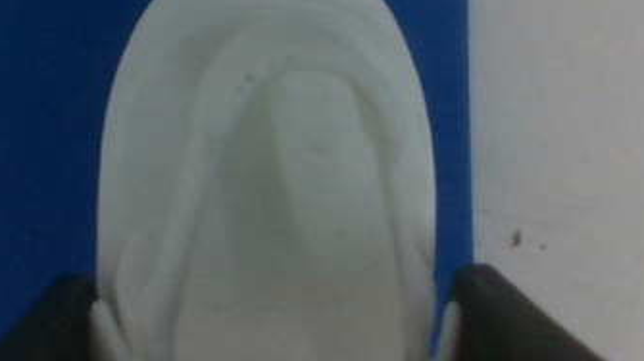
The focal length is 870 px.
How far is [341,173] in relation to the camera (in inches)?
5.11

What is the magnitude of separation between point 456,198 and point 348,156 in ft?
0.12

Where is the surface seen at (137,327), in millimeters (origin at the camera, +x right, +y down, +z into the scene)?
(-26, 21, 123)

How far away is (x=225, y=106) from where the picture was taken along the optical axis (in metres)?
0.13

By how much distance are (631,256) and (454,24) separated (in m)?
0.05

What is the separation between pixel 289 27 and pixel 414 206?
39 mm

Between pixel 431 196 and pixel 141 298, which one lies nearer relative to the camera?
pixel 141 298

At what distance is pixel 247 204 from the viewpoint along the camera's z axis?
0.13m

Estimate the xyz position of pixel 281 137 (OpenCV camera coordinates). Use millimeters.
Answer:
(-6, -6, 129)

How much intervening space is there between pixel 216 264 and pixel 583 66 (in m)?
0.07

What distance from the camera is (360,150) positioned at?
0.13 m

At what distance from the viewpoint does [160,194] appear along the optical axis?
0.13 m

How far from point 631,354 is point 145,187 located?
0.311ft

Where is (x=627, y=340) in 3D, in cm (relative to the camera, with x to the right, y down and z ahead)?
(5.5, 2.9, 16.6)

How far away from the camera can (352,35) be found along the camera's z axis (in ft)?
0.47

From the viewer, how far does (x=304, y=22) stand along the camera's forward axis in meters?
0.14

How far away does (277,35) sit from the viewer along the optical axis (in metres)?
0.14

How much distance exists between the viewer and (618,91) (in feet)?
0.51
